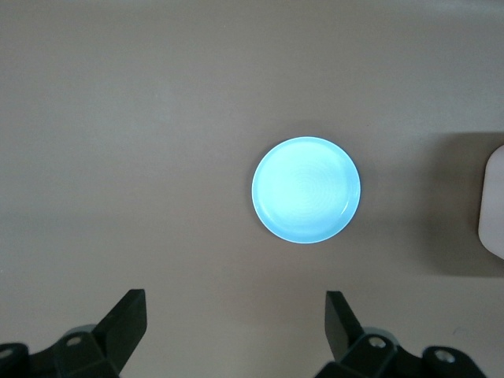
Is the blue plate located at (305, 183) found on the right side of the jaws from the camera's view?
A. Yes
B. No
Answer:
A
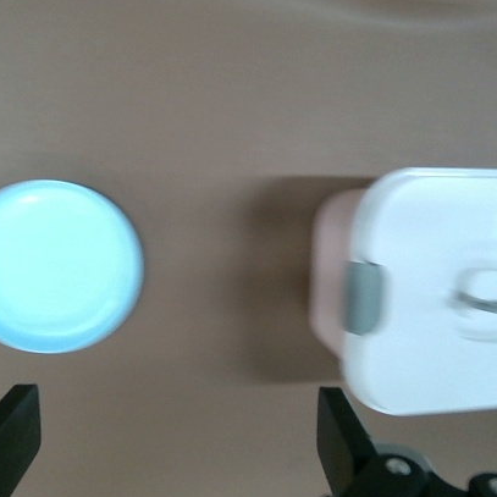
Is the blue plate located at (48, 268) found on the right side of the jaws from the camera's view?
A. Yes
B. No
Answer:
B
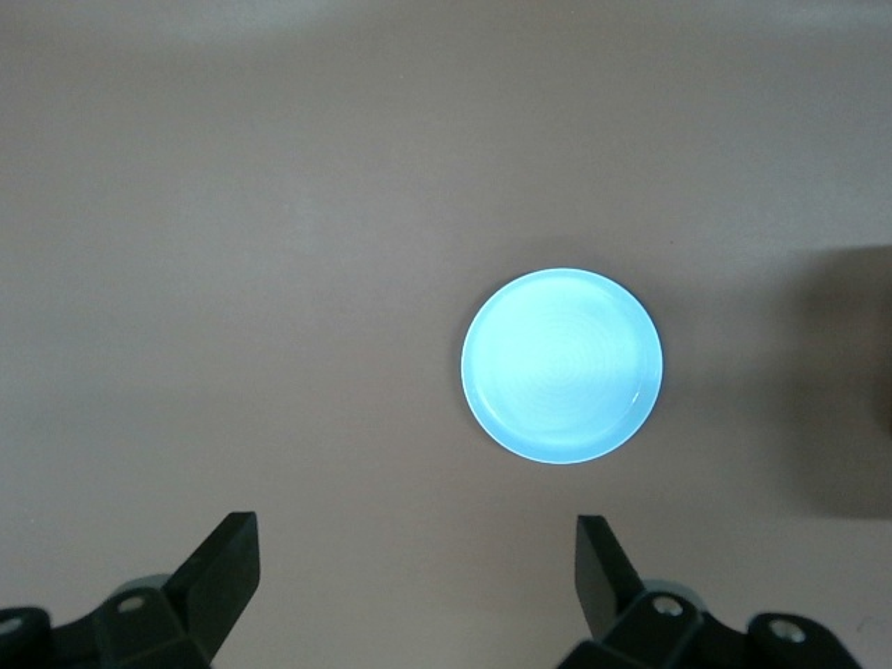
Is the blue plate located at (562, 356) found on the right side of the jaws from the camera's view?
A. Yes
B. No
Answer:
A
